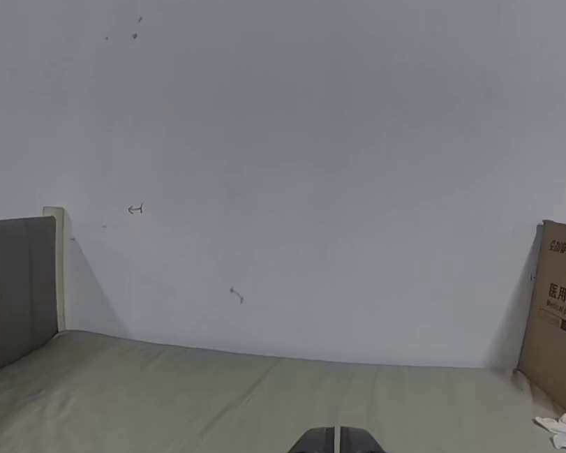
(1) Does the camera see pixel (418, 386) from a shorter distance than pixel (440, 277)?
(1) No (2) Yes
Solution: 2
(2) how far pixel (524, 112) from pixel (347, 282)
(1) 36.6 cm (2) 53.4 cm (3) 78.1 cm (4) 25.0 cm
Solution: 3
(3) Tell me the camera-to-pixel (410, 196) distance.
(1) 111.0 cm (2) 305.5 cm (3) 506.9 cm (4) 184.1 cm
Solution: 1
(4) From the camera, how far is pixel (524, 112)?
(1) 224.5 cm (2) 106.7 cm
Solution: 2
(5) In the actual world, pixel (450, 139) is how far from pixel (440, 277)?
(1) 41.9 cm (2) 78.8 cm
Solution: 1
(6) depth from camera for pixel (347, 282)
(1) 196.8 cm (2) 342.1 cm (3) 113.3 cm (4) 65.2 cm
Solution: 3
